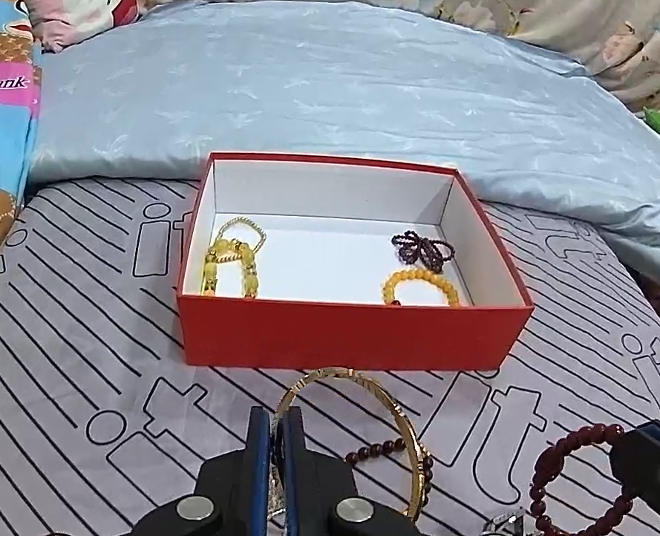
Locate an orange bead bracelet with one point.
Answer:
(424, 286)

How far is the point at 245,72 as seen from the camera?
0.632 metres

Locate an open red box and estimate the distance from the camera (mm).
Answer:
(350,335), 277 mm

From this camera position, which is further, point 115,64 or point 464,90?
point 464,90

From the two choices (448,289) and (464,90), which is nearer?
(448,289)

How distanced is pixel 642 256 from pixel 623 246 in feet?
0.119

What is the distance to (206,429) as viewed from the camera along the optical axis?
255mm

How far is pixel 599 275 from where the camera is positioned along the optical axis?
434 mm

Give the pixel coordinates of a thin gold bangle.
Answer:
(413, 424)

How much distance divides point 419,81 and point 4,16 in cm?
73.0

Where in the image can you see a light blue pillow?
(350, 101)

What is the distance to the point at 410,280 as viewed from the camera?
382mm

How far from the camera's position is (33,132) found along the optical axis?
0.432m

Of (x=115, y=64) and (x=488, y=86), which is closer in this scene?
(x=115, y=64)

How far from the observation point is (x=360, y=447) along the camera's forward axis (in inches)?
10.12

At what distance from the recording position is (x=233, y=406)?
0.889 ft

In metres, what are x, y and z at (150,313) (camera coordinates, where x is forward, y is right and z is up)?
(0.317, -0.132, -0.033)

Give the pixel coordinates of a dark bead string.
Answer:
(376, 451)

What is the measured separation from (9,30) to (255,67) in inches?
16.99

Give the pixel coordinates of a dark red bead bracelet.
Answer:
(546, 487)

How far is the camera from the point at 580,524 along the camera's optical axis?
9.12 inches

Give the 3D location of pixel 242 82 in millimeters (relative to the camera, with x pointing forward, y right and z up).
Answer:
(595, -116, 261)

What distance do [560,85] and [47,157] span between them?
1092 mm
